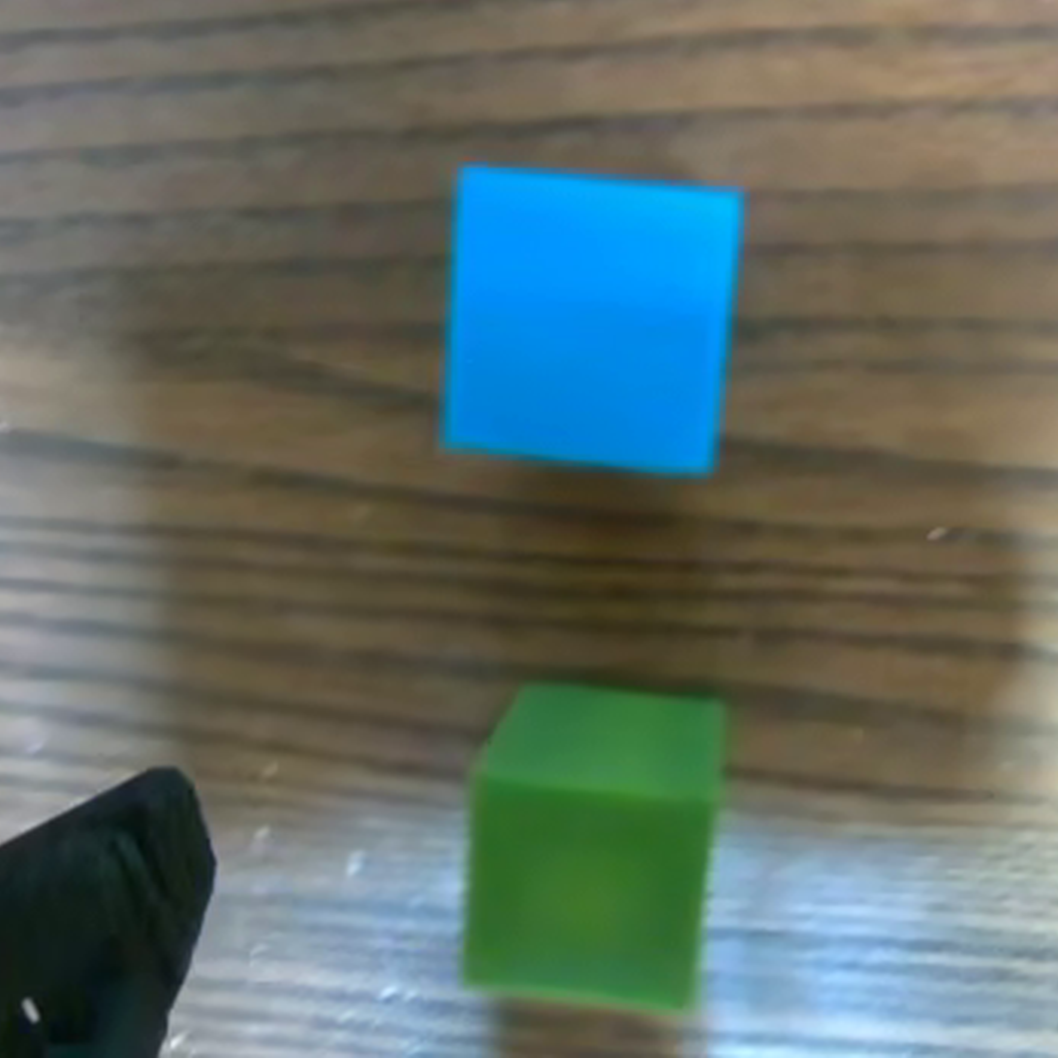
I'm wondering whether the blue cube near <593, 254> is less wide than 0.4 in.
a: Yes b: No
b
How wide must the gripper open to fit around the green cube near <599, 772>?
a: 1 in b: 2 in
a
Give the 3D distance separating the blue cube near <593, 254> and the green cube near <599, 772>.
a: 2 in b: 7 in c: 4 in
a
